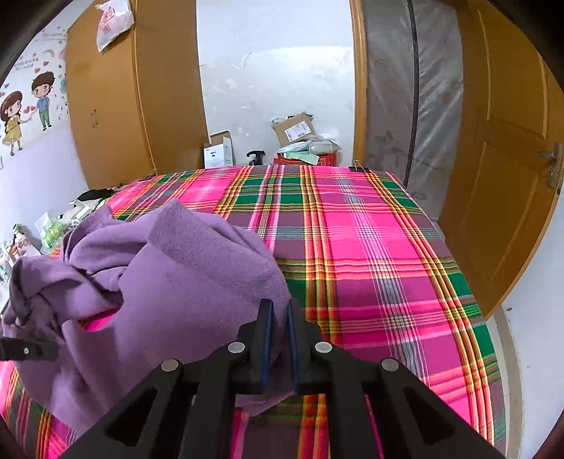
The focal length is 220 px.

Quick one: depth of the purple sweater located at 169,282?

approximately 4.6 in

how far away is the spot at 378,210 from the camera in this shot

approximately 12.5 in

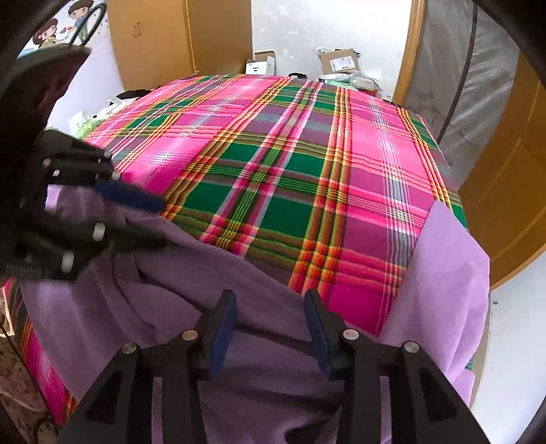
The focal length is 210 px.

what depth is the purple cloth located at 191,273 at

approximately 5.1 in

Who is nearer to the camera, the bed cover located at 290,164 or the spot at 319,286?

the spot at 319,286

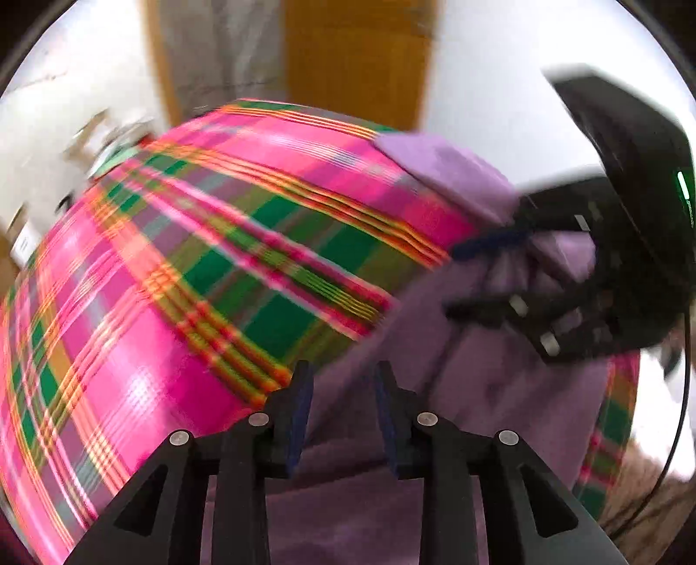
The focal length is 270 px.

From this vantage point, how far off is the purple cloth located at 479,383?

approximately 5.4 in

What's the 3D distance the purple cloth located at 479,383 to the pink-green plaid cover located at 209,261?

approximately 8.1 in

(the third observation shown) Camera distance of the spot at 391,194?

approximately 9.0 in

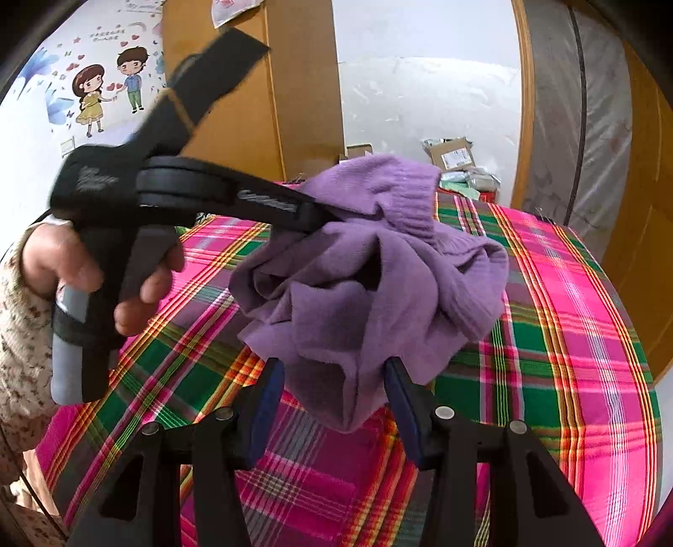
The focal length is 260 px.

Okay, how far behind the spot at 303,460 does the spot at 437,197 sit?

approximately 13.5 in

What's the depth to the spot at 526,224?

approximately 15.7 in

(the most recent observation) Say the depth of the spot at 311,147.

approximately 43.0 in

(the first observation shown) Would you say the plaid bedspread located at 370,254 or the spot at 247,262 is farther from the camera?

the plaid bedspread located at 370,254

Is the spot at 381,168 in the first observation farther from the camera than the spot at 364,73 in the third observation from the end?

yep

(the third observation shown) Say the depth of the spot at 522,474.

approximately 2.0 in

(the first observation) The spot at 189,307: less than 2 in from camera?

nope

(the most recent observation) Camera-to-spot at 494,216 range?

approximately 16.6 in

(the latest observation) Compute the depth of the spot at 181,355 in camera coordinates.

approximately 9.0 in

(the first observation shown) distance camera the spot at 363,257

approximately 9.3 in

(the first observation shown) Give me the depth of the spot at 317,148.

approximately 39.1 in

